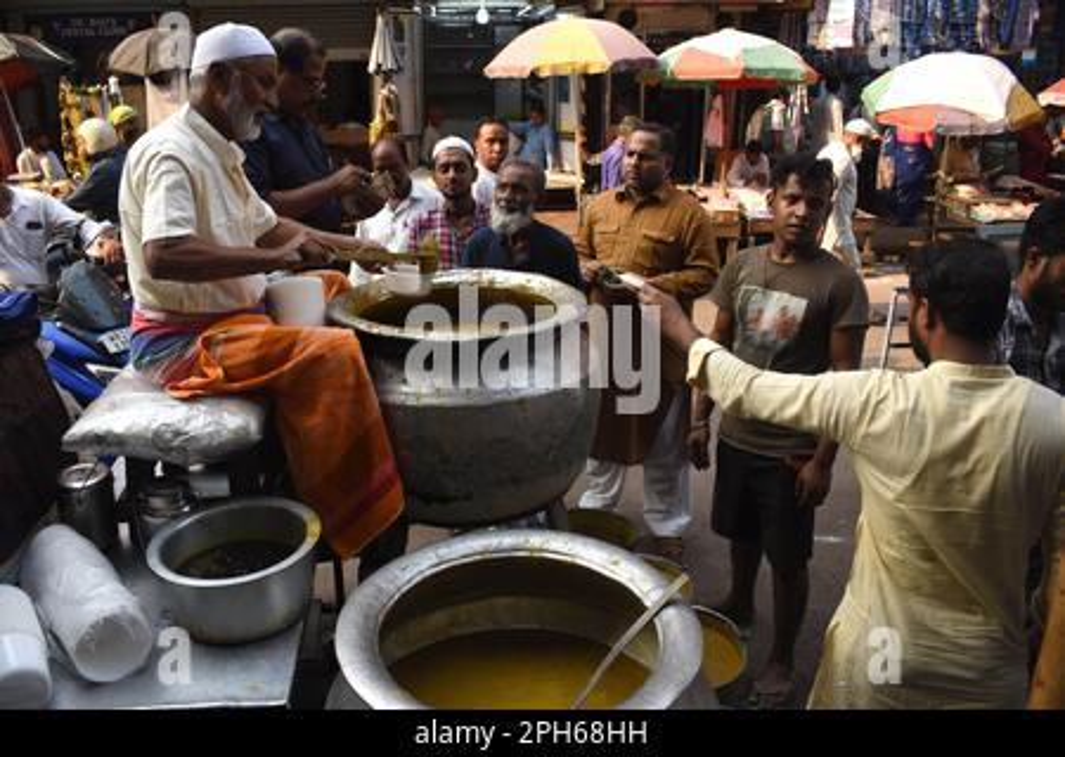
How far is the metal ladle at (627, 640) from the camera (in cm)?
215.7
